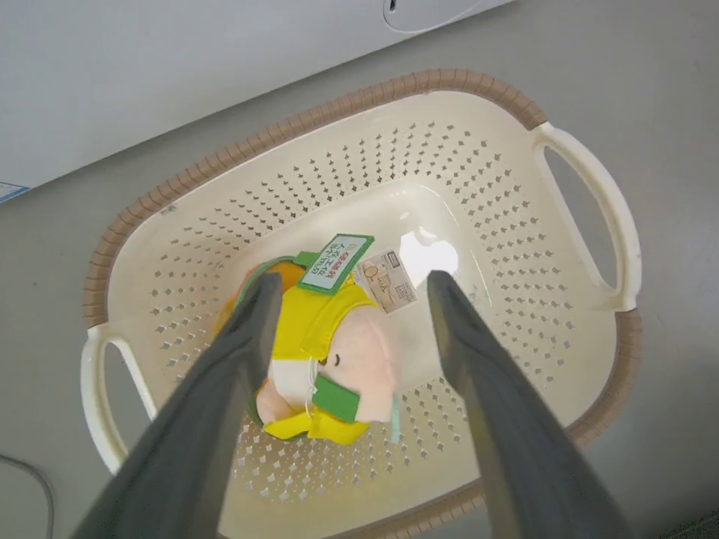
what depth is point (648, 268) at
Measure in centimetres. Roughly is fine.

37

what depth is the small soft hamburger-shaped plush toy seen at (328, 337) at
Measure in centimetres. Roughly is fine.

23

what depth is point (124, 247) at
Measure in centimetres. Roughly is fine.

22

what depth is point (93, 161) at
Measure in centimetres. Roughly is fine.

37

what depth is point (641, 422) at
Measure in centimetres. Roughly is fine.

37

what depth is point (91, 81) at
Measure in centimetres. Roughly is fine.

26

